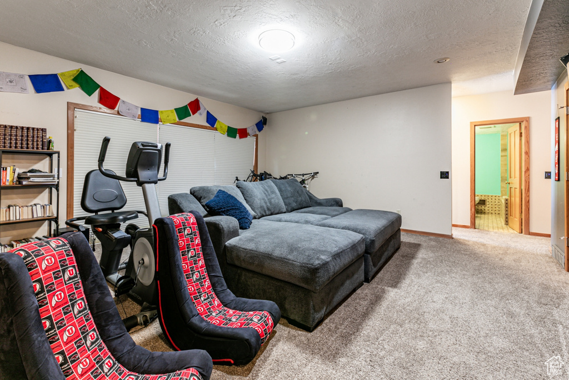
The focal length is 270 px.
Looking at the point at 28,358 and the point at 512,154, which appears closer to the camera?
the point at 28,358

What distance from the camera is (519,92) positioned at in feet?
12.6

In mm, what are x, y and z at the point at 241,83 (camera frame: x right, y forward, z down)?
(-673, 4195, -1668)

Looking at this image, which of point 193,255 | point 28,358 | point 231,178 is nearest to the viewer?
point 28,358

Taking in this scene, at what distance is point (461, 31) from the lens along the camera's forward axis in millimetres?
2672

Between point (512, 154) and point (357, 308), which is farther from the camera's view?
point (512, 154)

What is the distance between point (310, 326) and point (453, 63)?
3655mm

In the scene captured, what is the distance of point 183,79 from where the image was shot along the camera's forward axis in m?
4.04

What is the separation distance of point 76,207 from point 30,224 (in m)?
0.48

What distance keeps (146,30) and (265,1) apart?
1284 millimetres

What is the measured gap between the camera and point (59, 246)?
3.65 feet

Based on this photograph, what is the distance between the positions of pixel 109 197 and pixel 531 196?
20.1 feet

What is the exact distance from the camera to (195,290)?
161 cm

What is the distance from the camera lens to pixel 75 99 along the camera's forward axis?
346 centimetres

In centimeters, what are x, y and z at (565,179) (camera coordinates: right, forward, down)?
(300, 286, -11)

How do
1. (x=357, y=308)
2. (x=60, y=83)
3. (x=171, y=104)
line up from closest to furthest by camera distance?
(x=357, y=308) → (x=60, y=83) → (x=171, y=104)

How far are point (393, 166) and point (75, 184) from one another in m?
4.81

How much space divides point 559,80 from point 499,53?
73cm

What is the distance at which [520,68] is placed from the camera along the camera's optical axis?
302 centimetres

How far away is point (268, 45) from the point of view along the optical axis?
113 inches

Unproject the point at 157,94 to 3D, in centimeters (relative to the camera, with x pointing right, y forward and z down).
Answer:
(-204, 431, -153)

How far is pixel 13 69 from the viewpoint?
118 inches

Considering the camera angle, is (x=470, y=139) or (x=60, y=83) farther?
(x=470, y=139)
